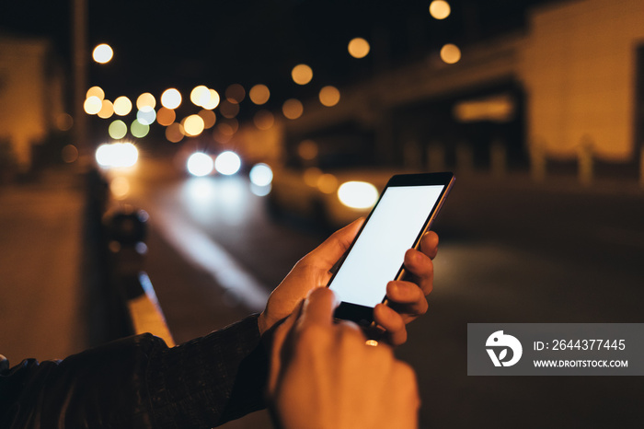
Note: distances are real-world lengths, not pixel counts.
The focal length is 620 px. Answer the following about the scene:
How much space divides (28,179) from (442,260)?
53.0 feet

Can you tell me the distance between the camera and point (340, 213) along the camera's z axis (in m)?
12.4

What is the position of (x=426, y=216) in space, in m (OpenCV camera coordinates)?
(0.29, 0.01, 1.72)

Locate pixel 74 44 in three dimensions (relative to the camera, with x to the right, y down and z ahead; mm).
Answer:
(-4895, -3363, 12312)

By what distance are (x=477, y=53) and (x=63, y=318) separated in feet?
88.2

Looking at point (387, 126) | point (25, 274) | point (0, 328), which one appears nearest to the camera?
point (0, 328)

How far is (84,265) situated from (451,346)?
616 cm

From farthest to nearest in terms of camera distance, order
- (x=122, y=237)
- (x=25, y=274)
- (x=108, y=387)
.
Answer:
(x=25, y=274), (x=122, y=237), (x=108, y=387)

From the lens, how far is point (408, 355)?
5199mm

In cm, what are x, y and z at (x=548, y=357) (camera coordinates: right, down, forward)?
(177, 112, 486)

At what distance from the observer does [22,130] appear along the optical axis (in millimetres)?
13281

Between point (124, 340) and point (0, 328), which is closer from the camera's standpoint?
point (124, 340)

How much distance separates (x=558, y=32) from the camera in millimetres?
17094

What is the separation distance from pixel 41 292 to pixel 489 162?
29904mm

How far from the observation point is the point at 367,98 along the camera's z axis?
149 ft

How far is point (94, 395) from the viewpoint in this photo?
143 centimetres

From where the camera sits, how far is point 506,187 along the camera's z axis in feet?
71.2

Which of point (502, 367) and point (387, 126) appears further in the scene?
point (387, 126)

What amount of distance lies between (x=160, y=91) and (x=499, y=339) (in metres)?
11.8

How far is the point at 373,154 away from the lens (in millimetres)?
45156

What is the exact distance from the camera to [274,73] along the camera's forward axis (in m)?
47.9

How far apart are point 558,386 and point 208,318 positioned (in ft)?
12.9
